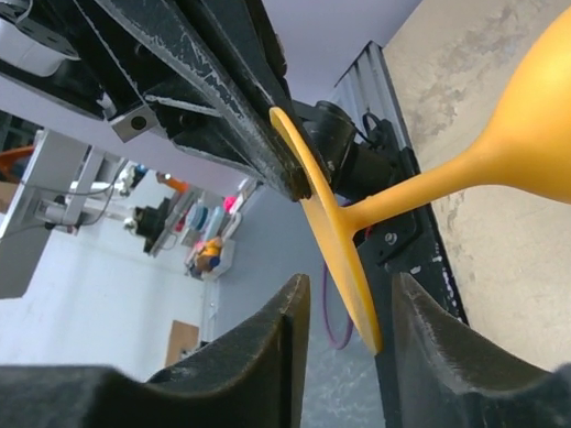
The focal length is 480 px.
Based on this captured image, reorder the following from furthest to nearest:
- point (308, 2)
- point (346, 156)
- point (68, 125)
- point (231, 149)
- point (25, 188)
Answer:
point (25, 188), point (68, 125), point (308, 2), point (346, 156), point (231, 149)

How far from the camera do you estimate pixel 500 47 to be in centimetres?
47.7

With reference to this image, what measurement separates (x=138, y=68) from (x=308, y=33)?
1.971 feet

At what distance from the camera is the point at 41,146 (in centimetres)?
111.4

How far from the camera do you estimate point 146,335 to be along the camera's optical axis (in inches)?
119.27

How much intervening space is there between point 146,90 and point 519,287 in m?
0.306

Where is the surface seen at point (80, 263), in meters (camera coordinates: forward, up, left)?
(3.154, -0.311, 1.250)

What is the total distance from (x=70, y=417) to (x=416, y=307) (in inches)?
3.28

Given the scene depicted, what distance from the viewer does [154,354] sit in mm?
2968

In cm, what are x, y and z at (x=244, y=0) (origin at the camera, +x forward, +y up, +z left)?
(16.3, 7.0, 1.3)

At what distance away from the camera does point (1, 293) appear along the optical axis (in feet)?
3.790

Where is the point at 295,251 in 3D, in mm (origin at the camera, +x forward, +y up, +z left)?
(711, -56, -17)

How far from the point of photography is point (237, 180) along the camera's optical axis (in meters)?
1.025

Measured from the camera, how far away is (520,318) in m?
0.344

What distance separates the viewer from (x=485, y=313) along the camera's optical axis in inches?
14.81

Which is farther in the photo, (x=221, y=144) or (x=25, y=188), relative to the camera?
(x=25, y=188)

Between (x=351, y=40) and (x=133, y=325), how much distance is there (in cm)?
268.4

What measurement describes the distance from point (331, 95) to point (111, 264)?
276.0 centimetres

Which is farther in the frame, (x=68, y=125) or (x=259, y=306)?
(x=68, y=125)

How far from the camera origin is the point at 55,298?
2936 mm

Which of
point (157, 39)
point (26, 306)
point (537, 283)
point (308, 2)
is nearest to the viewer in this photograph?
point (157, 39)

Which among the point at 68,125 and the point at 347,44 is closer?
the point at 347,44

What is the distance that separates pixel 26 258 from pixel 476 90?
1082mm
